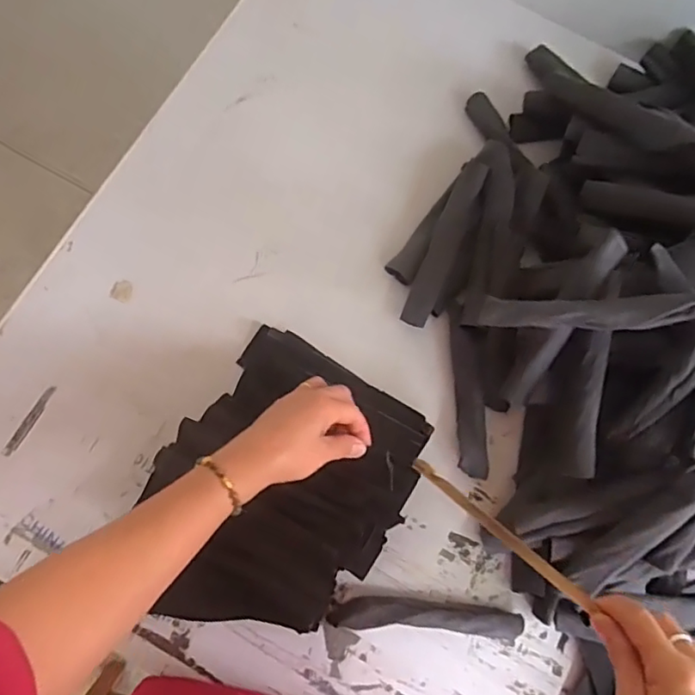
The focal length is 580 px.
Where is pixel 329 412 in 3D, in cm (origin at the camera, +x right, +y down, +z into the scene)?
(-1.6, 5.6, 49.5)

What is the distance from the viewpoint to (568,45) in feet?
2.356

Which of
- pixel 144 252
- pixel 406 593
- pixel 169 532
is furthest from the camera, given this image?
pixel 144 252

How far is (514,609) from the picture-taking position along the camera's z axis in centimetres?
58.3

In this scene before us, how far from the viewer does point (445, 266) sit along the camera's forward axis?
618 mm

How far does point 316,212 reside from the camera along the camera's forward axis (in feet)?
2.179

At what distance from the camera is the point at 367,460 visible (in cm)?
54.9

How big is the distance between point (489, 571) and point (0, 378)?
54.2 cm

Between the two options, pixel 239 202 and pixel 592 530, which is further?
pixel 239 202

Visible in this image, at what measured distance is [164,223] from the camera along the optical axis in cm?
65.1

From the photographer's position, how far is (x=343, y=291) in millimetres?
643

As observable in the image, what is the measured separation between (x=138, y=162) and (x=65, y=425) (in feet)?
0.995

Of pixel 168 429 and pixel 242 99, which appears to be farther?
pixel 242 99

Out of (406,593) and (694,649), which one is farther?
(406,593)

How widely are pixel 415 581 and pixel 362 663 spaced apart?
0.092 meters

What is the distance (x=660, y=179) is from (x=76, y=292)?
0.622 metres

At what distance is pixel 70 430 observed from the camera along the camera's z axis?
0.601 metres

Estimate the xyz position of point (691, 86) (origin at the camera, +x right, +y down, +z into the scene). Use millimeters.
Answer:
(388, -294, 651)

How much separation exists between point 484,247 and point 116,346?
40.6cm

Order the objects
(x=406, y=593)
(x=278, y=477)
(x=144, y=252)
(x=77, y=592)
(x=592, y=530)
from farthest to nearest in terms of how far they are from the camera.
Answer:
(x=144, y=252) > (x=406, y=593) > (x=592, y=530) > (x=278, y=477) > (x=77, y=592)

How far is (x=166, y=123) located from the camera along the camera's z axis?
67.6cm

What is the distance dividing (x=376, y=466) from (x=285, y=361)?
150 millimetres

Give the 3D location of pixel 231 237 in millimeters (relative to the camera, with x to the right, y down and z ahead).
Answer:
(-131, -124, 653)
